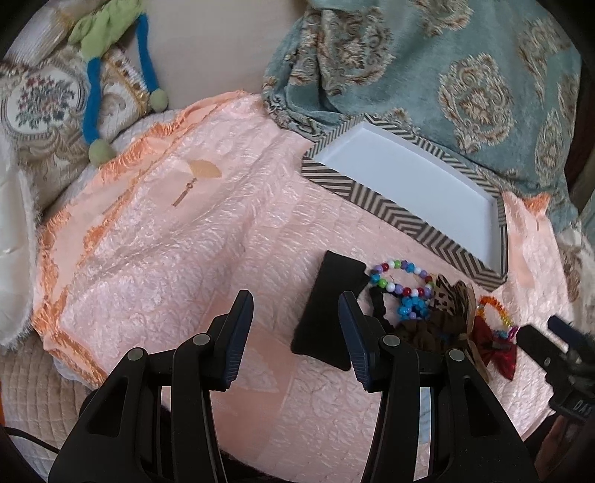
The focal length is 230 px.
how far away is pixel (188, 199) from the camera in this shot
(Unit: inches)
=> 11.2
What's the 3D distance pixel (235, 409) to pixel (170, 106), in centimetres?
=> 77.4
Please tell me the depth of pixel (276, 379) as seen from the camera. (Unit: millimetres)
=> 166
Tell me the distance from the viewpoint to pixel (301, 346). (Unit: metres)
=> 0.156
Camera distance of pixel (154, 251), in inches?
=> 7.6
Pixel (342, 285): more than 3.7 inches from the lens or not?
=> Yes.
